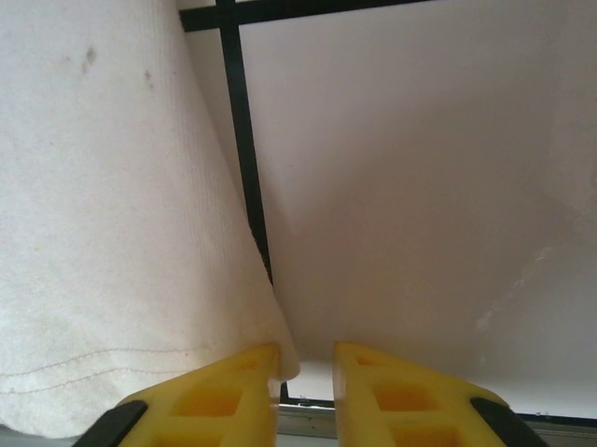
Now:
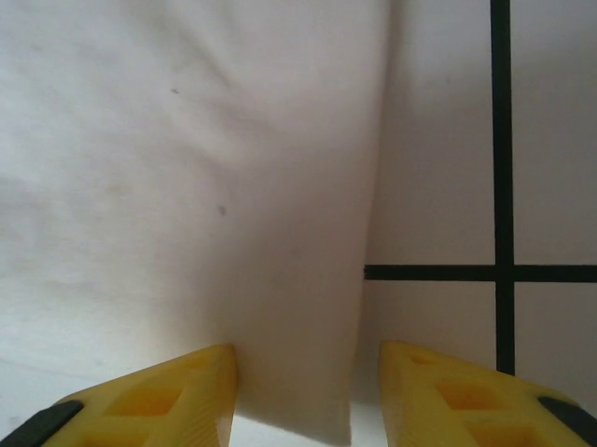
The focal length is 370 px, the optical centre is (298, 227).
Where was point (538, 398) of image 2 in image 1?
on the gripper
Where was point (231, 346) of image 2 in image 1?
on the gripper
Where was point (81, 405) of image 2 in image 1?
on the gripper
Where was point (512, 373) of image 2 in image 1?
on the gripper
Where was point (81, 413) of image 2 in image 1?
on the gripper
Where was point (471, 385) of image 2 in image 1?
on the gripper
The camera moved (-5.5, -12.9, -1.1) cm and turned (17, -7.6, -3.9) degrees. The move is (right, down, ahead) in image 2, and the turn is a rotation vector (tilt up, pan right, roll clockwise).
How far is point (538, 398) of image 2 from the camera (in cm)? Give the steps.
Same point in image 1: it moves with the camera, so can't triangulate
Depth by eye ≈ 6.2 cm
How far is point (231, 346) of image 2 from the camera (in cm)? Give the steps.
Same point in image 1: it moves with the camera, so can't triangulate
Depth by eye ≈ 9.6 cm
